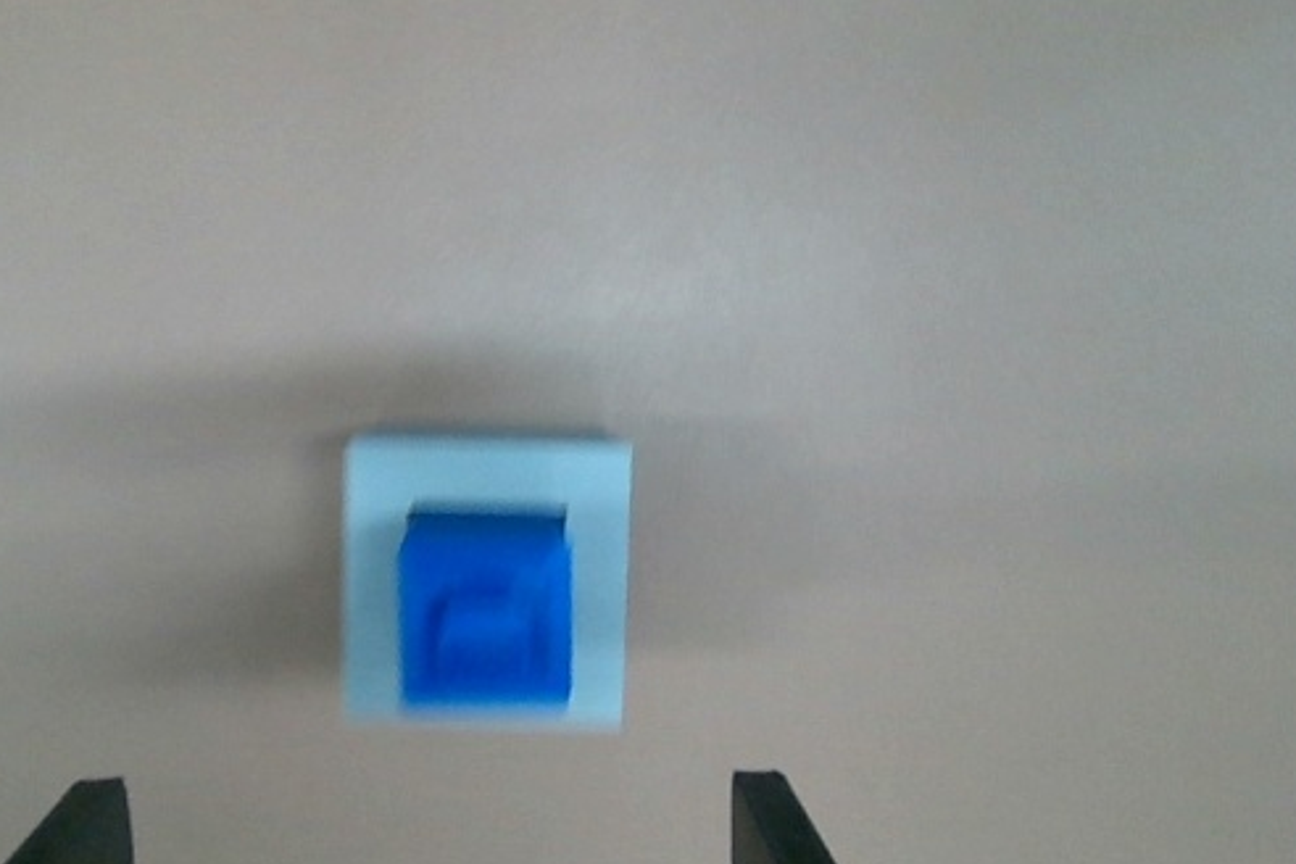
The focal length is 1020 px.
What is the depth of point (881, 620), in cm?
41.7
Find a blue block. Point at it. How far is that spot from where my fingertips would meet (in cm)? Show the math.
Where the fingertips would meet: pixel (440, 766), depth ~ 15.5 cm
Blue block: pixel (483, 575), depth ~ 29.4 cm
Forward = object depth - fingertip depth = 29.4 - 15.5 = 13.9 cm
Right of the fingertips ~ 0.4 cm
Down from the fingertips ~ -0.8 cm
Distance = sqrt(forward**2 + right**2 + down**2) = sqrt(13.9**2 + 0.4**2 + (-0.8)**2) = 13.9 cm
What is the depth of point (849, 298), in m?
0.408
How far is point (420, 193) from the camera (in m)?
0.402
